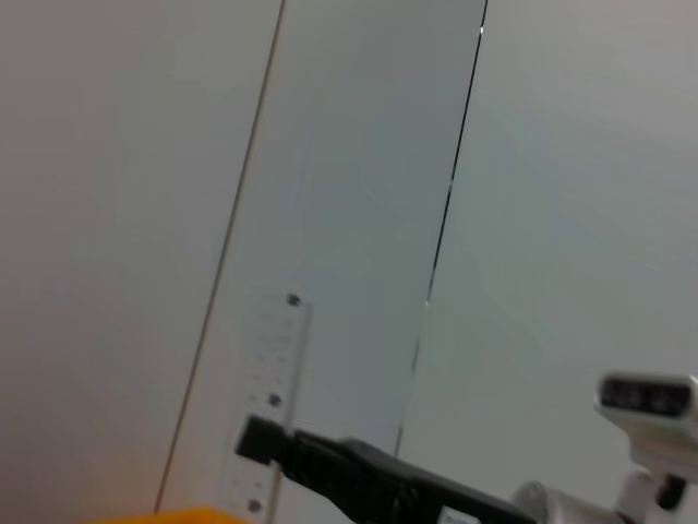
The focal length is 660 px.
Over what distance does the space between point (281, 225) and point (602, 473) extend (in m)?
0.473

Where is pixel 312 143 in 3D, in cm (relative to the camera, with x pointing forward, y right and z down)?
(63.4, -2.8, -11.6)

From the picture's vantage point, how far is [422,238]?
33.51 inches

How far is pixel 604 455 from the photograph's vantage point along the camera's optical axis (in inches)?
30.22

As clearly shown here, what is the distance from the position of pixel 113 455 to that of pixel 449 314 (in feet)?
1.627

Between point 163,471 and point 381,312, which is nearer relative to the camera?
point 163,471

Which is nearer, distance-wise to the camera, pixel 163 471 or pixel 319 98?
pixel 163 471

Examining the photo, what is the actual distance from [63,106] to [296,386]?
0.352 m

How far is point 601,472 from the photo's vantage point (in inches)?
30.16

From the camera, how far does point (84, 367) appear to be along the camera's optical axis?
17.71 inches

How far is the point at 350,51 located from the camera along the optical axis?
66.9cm

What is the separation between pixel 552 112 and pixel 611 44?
109 millimetres

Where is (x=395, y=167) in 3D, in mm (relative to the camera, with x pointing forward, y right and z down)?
(771, 62, -113)

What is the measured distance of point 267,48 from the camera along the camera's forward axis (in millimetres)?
567

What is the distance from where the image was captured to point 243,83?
0.548 metres

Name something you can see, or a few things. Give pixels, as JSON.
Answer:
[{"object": "clear ruler", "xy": [267, 407]}]

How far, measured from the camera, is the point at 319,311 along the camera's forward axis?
0.677 metres

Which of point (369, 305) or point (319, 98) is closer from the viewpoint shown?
point (319, 98)
